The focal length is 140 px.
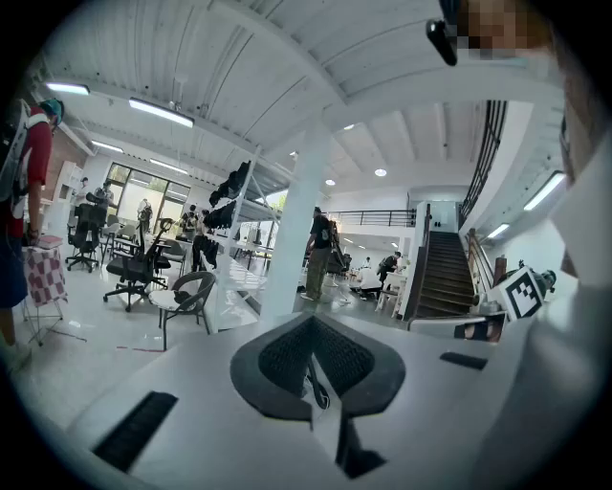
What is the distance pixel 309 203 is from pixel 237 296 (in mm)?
1687

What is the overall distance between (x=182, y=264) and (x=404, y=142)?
811.5cm

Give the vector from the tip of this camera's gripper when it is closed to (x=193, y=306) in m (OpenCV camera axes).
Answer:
(-1.027, 0.508, 0.915)

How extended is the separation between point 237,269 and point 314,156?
5.739ft

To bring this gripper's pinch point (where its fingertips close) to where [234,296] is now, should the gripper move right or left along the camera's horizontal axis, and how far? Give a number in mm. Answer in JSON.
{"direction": "left", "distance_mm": 1096}

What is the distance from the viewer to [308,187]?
4.544ft

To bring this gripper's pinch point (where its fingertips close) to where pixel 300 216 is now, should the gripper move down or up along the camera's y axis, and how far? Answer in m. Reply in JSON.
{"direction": "up", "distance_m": 0.310}

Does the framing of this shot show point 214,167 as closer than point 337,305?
No

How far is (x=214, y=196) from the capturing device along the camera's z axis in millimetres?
2135

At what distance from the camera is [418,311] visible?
2027 millimetres

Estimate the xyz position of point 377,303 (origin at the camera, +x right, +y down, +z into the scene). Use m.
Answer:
(1.531, 1.344, 2.906)

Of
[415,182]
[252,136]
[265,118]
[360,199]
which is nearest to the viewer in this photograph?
[265,118]

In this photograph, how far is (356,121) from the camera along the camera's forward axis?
1.32 meters

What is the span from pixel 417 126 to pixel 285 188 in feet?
18.95

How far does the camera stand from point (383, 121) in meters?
3.95

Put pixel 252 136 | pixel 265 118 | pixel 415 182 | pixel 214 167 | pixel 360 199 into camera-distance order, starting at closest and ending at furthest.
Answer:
pixel 265 118
pixel 252 136
pixel 214 167
pixel 415 182
pixel 360 199

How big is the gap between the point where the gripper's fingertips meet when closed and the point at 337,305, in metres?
2.51

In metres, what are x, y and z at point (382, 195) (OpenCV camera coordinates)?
(3.629, -2.336, 6.401)

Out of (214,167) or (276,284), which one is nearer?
(276,284)

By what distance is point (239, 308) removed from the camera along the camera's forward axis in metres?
1.62

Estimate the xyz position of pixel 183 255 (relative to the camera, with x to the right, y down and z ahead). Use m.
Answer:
(-2.246, 0.206, 2.112)

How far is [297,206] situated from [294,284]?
2.501 feet

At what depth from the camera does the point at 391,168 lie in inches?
238.92

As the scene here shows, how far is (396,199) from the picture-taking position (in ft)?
19.74

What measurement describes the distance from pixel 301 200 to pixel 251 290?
1019mm

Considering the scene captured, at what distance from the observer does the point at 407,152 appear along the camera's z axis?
16.378 feet

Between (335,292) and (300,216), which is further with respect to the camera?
(335,292)
